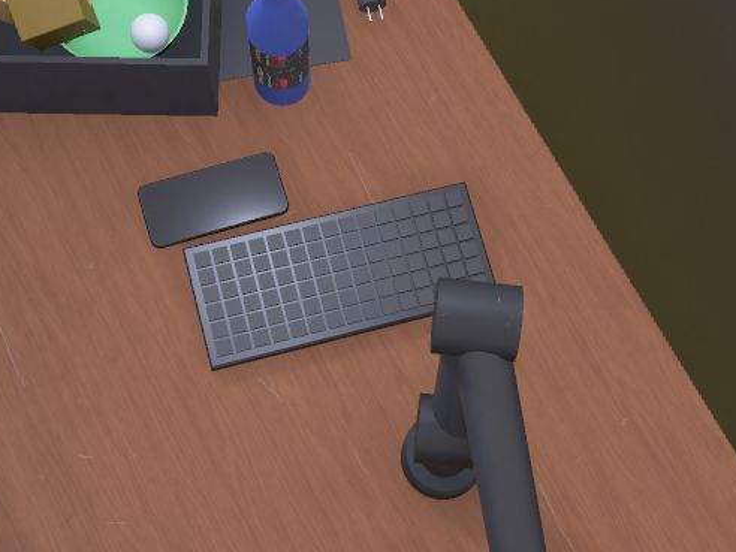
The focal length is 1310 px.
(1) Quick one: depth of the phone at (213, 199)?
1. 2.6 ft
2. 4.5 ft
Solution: 2. 4.5 ft
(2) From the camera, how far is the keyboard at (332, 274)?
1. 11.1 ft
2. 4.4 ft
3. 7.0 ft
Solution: 2. 4.4 ft
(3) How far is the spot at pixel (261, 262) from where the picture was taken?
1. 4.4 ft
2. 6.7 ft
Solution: 1. 4.4 ft
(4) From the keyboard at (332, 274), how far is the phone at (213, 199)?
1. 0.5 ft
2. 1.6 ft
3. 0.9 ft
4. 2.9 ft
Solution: 1. 0.5 ft
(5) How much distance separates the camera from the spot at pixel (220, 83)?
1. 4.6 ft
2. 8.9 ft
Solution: 1. 4.6 ft
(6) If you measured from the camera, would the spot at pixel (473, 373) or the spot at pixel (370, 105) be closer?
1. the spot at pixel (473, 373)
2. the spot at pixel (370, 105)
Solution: 1. the spot at pixel (473, 373)
